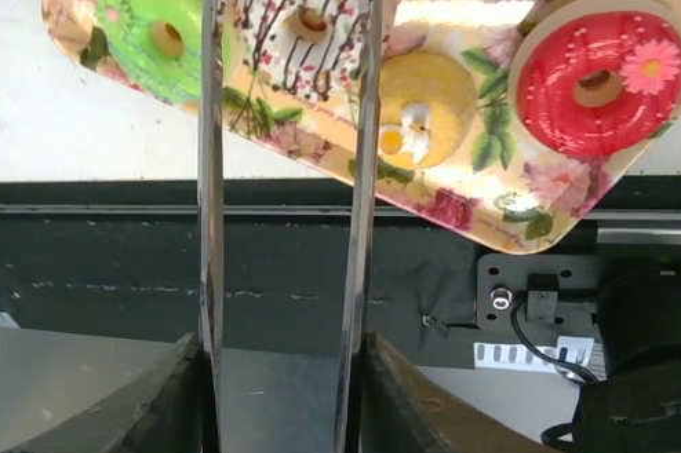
Operator: vertically in the picture, does the green iced donut near (x=149, y=13) go down or up to reach the flowered tray near (x=510, y=194)?
Robot: Down.
Operator: When the red donut near (x=623, y=43) is moved to the flowered tray near (x=510, y=194), is the motion up or down in the image?
Robot: Down.
Operator: Would a person carrying the red donut near (x=623, y=43) over to the green iced donut near (x=149, y=13) have to move it toward the right or the left side of the photo?
Robot: Left.
Operator: Say the robot moves its gripper 30cm forward in the direction it's pointing. Would the fingertips end up past where they'd be level with the flowered tray near (x=510, y=194)? True or false?
Robot: True.
Operator: Toward which side of the frame must the flowered tray near (x=510, y=194) be moved to get to the green iced donut near (x=149, y=13)? Say left or right.
Robot: Left.
